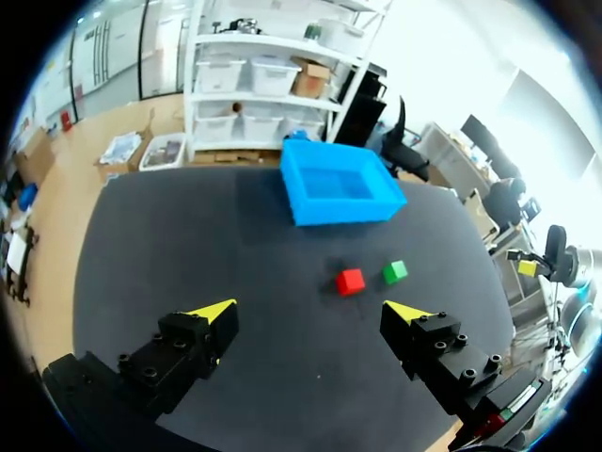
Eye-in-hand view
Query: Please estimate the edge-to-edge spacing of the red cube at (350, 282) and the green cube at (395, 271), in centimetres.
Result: 6.6
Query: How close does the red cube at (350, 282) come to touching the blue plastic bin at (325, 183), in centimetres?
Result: 9.6
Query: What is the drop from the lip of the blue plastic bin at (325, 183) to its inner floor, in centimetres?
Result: 6.8
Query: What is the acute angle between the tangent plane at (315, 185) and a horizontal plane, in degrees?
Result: 2
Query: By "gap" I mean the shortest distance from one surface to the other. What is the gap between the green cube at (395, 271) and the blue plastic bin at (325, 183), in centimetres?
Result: 9.8
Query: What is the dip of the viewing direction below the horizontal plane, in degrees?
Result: 52
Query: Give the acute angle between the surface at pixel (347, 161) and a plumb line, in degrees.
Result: 4
